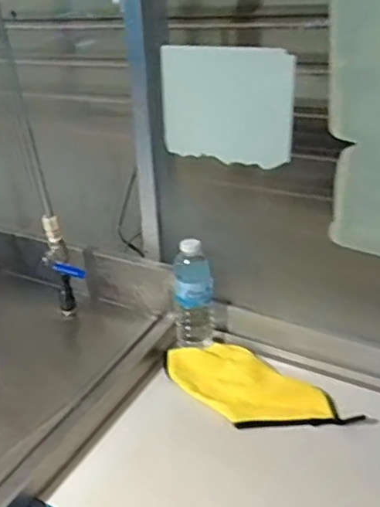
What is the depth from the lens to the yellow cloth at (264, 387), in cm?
91.7
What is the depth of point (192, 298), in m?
0.960
